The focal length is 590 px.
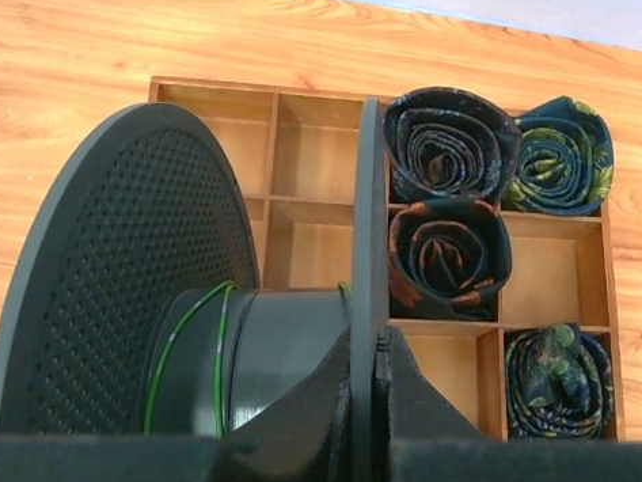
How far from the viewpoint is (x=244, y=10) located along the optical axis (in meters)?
0.521

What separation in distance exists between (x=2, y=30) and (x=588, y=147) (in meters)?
0.474

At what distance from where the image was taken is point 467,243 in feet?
1.359

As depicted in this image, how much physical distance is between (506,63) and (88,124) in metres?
0.354

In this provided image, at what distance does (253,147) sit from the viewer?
0.479 metres

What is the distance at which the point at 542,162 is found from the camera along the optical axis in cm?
44.6

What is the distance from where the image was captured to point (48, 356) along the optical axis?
121mm

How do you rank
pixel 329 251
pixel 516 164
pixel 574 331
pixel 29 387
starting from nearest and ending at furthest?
1. pixel 29 387
2. pixel 574 331
3. pixel 516 164
4. pixel 329 251

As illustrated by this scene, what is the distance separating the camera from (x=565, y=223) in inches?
16.76

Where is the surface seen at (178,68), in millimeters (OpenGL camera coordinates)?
(-114, 140, -502)

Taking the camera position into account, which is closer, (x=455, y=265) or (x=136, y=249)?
(x=136, y=249)

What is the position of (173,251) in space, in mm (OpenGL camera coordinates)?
(-40, -3, -170)

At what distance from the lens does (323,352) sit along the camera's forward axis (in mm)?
160

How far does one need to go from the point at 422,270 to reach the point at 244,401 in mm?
269

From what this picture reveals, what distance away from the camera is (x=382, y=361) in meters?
0.114

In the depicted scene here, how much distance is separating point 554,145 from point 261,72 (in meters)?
0.249

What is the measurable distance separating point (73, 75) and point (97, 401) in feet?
1.387

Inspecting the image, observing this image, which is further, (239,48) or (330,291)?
(239,48)

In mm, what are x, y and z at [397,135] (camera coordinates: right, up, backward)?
(57, 78, -431)

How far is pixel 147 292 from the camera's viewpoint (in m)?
0.157

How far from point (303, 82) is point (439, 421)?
0.449m

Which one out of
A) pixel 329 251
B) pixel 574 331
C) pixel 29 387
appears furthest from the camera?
pixel 329 251
